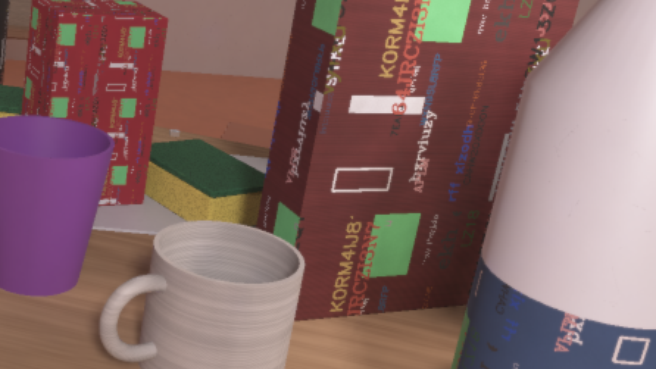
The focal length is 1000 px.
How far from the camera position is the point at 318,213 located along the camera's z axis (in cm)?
66.2

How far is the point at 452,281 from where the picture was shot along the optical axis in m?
0.75

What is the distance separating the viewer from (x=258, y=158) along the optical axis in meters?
1.00

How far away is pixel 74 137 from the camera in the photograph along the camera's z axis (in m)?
0.68

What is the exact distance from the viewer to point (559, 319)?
398mm

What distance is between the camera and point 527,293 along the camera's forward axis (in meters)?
0.40

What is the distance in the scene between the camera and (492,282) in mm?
420

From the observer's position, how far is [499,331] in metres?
0.42

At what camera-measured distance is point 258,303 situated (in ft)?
1.82
